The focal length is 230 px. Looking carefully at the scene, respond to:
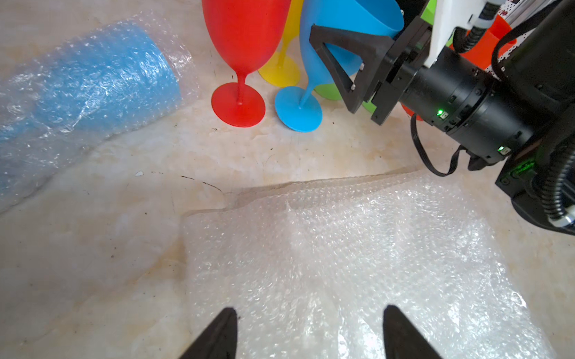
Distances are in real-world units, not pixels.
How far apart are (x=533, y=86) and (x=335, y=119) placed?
0.255m

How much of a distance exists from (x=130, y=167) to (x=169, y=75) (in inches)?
4.09

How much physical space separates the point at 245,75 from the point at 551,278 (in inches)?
23.22

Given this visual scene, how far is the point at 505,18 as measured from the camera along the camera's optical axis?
592mm

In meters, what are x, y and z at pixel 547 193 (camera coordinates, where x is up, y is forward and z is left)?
(-0.010, 0.158, -0.195)

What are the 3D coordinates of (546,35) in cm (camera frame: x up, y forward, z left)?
(9.1, 14.3, -17.3)

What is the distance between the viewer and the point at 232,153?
0.316 meters

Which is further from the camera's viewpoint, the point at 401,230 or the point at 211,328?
the point at 401,230

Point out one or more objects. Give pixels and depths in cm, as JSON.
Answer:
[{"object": "red goblet", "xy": [246, 27], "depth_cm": 21.4}]

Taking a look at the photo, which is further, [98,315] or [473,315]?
[473,315]

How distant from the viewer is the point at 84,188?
256 mm

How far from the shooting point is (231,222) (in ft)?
0.908

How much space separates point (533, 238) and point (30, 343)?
0.692 m

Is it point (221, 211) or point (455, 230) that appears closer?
point (221, 211)

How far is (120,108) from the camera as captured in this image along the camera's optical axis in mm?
242

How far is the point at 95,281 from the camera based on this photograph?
0.226 metres

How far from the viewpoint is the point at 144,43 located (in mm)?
245

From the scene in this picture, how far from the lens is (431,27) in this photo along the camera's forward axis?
190 millimetres
